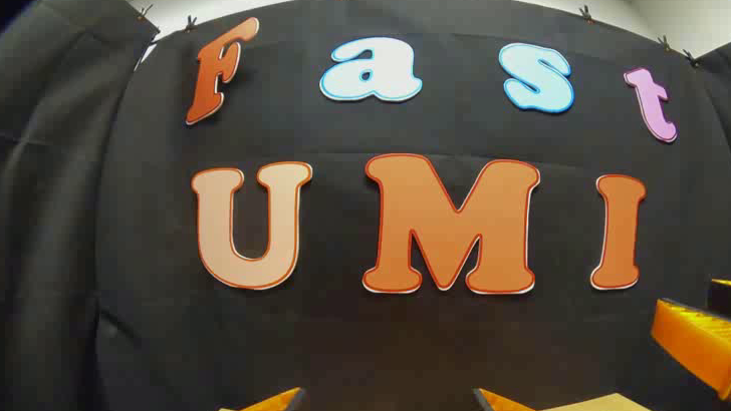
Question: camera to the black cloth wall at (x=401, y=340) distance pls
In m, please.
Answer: 0.637 meters.

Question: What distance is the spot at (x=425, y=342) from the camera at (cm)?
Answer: 63.1 centimeters.

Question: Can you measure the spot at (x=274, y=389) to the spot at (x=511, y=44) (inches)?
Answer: 47.6 inches.

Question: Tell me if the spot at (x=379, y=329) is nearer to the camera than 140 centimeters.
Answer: Yes.

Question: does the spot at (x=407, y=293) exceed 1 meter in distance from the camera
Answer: No.

